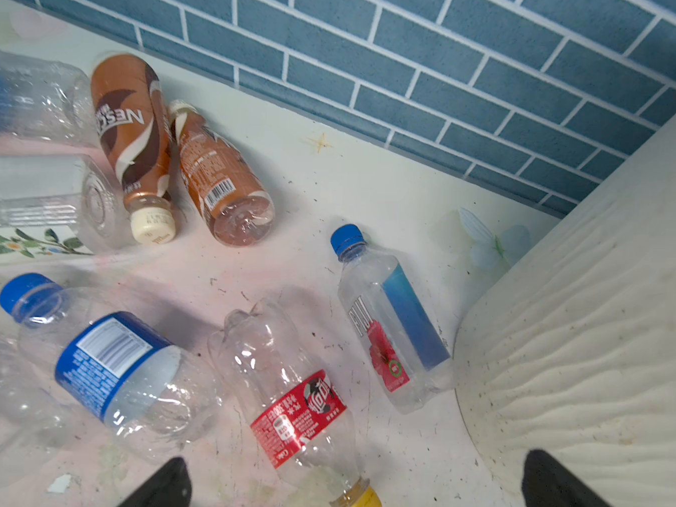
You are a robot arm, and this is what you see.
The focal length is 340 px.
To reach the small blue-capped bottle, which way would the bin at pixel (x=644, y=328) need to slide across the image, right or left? left
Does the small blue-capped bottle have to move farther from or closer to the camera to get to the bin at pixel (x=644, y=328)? closer
